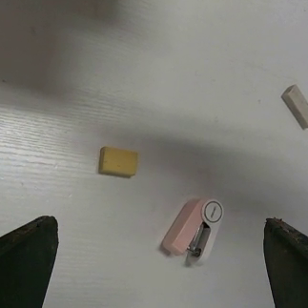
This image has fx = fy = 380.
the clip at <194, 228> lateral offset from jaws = 1 inch to the right
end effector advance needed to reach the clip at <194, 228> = 4 inches
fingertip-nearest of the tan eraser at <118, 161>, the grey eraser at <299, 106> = the tan eraser
